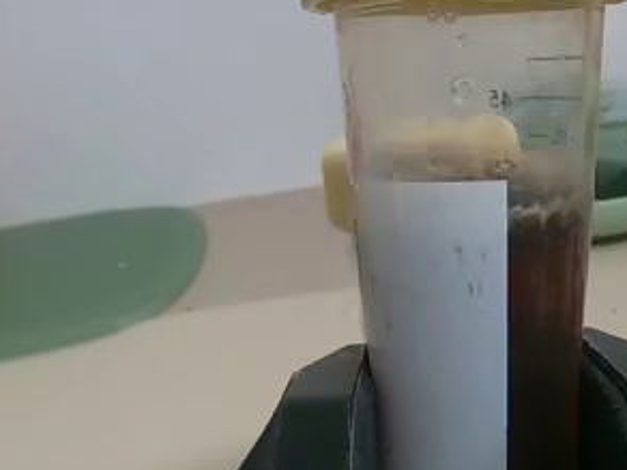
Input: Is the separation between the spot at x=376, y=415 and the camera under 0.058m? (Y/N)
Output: N
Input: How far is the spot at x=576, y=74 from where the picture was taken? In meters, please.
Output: Roughly 0.078m.
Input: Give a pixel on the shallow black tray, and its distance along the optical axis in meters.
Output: No shallow black tray in view, so I can't say.
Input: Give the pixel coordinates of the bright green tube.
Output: I don't see the bright green tube anywhere in the frame.
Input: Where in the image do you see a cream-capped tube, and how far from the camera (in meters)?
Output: x=462, y=331, 0.079m
